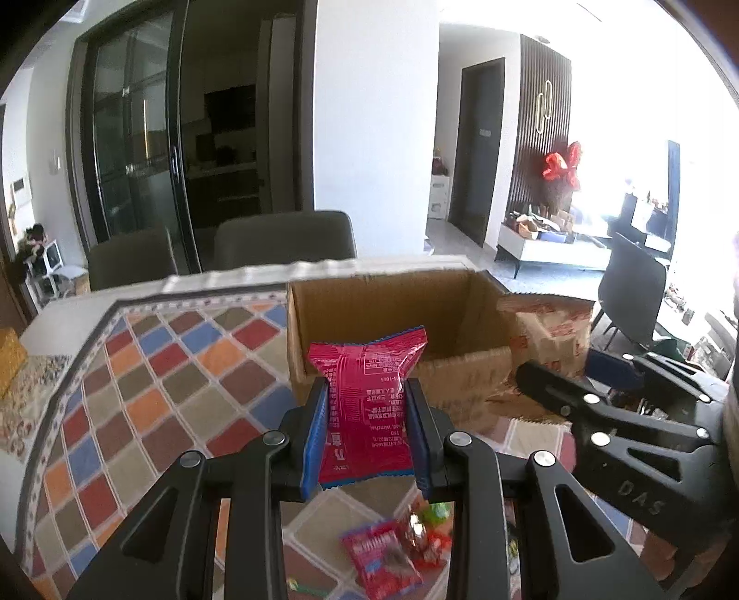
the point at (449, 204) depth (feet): 11.1
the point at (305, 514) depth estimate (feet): 0.8
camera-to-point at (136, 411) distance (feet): 1.0
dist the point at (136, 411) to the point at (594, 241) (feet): 11.6
